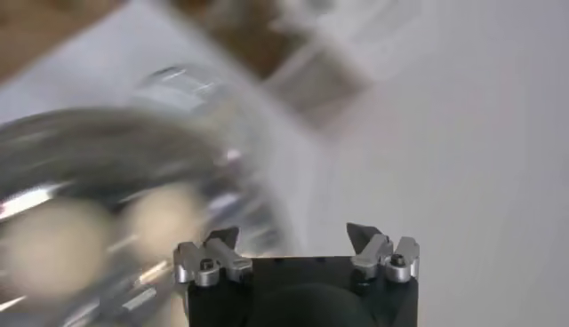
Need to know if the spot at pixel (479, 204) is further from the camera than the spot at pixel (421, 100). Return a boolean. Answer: False
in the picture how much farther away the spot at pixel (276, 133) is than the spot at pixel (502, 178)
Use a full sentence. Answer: Along the optical axis, the spot at pixel (276, 133) lies beyond the spot at pixel (502, 178) by 32.0 centimeters.
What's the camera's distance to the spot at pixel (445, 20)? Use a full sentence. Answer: The range from the camera to the spot at pixel (445, 20) is 63.3 centimeters.
